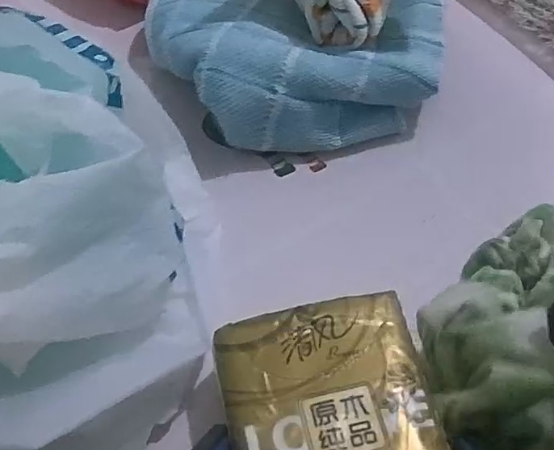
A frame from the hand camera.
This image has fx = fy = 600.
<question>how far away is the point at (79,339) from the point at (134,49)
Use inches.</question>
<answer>7.6 inches</answer>
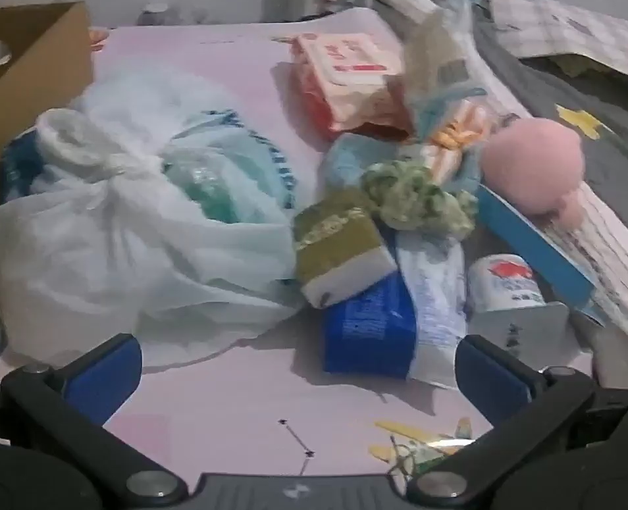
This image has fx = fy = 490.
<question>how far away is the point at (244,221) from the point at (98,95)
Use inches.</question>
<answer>5.1 inches</answer>
